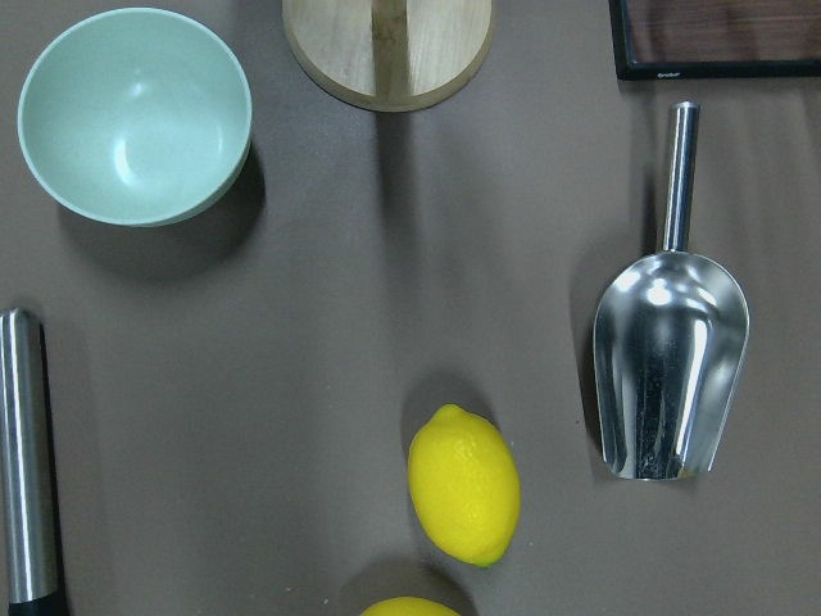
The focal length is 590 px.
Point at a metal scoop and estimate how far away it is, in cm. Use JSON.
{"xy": [671, 330], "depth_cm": 37.2}
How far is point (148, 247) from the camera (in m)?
0.393
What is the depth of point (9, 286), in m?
0.384
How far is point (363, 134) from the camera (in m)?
0.412
